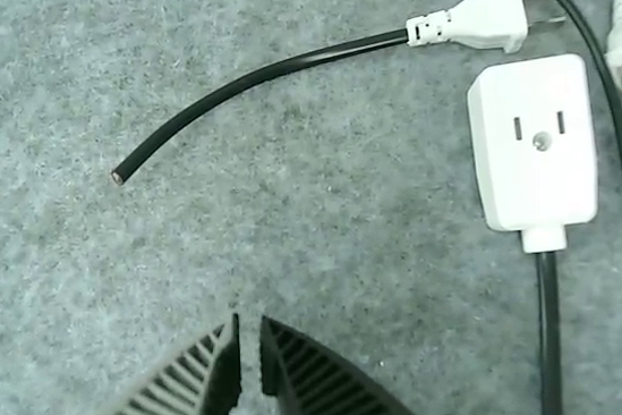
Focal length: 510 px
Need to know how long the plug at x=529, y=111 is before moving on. 5.7 cm
